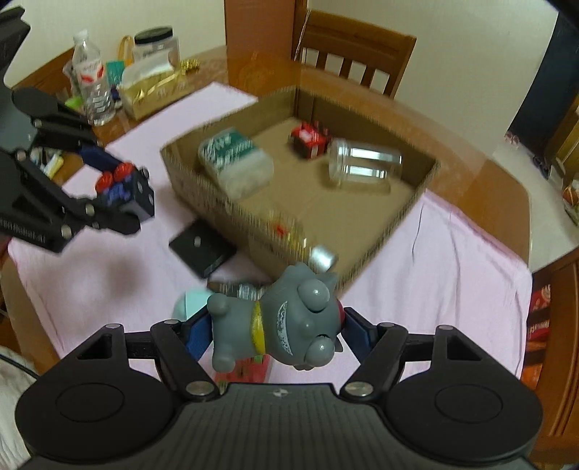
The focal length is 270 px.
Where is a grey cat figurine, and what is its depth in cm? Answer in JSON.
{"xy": [290, 325], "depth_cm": 10.8}
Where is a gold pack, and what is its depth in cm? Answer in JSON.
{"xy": [152, 90], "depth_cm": 41.1}
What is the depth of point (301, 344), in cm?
10.9
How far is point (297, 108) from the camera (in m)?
0.403
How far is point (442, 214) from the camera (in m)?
0.340
